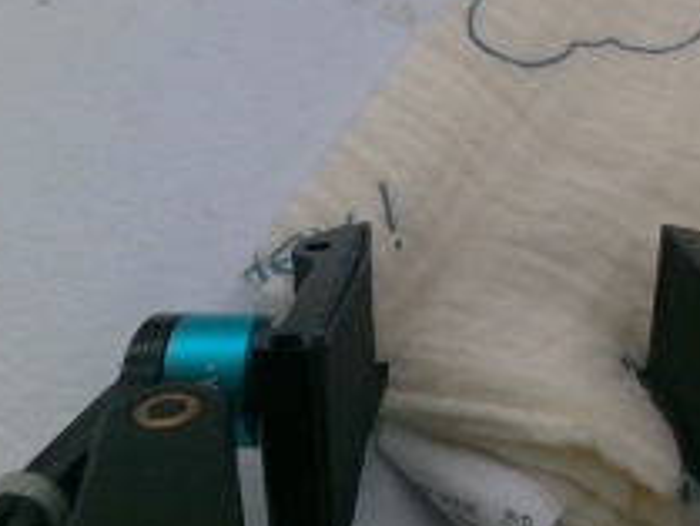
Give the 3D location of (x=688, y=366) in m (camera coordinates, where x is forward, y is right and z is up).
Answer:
(0.080, 0.039, -0.012)

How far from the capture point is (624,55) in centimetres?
12.2

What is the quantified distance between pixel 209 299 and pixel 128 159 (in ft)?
0.114

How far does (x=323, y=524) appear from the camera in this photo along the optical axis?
0.073 meters

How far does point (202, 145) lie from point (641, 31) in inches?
3.27

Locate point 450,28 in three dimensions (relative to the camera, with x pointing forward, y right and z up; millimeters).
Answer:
(126, 18, 41)

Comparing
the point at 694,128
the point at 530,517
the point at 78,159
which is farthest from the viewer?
the point at 78,159

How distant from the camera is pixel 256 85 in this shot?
0.144m

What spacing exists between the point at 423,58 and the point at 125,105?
0.059 metres

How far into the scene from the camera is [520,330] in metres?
0.093

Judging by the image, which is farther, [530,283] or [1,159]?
[1,159]

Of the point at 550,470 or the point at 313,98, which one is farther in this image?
the point at 313,98

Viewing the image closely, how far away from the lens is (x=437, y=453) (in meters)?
0.088

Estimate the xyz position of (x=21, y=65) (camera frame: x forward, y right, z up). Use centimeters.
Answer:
(15.1, -6.4, 3.9)

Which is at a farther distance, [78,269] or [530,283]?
[78,269]

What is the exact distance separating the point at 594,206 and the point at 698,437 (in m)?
0.039

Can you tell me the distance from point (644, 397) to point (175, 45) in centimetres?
11.3

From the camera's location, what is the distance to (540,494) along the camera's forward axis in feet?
0.267

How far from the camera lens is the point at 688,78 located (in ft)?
0.388

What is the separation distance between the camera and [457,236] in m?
0.102

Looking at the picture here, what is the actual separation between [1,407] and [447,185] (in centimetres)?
7.4

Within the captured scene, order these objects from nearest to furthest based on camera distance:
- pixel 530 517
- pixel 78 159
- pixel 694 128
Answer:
pixel 530 517 → pixel 694 128 → pixel 78 159

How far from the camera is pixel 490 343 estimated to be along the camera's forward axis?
92 mm
